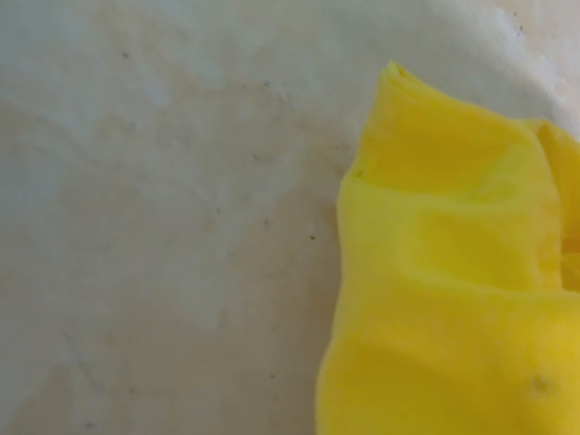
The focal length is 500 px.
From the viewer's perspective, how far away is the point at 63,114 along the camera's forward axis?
0.327 feet

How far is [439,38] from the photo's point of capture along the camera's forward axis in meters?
0.139

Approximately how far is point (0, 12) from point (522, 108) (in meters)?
0.127

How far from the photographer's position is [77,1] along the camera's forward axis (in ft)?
0.336

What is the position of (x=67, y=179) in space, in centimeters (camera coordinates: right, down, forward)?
(-3.5, -0.5, 9.8)

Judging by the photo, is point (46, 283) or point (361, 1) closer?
point (46, 283)

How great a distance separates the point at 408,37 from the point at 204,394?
94mm

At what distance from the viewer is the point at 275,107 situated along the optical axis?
116 mm

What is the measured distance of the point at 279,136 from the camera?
116mm

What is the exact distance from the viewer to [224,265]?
0.353ft

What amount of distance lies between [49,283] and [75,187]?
0.051ft

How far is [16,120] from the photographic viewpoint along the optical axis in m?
0.097

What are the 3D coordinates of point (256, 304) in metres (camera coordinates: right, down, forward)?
(-0.006, 0.017, 0.109)

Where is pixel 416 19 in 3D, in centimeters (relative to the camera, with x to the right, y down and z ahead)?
(3.4, -4.7, 13.6)

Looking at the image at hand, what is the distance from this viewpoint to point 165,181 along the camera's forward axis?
105 millimetres

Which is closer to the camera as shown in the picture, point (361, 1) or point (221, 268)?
point (221, 268)

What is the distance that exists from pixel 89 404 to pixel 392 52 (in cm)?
9.9

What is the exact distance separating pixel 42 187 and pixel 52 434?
3.8 cm

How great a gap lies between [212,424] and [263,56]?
0.234 ft

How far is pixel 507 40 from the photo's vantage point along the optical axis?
15.2cm
